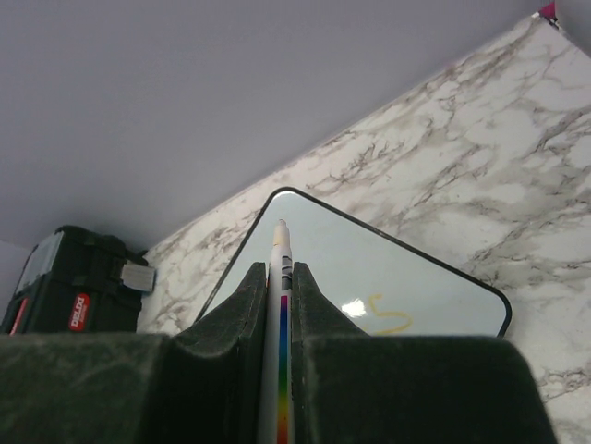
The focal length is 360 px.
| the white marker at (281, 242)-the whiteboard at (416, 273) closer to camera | The white marker. |
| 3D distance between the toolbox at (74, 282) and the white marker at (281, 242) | 714 millimeters. |
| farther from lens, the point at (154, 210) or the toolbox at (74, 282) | The point at (154, 210). |
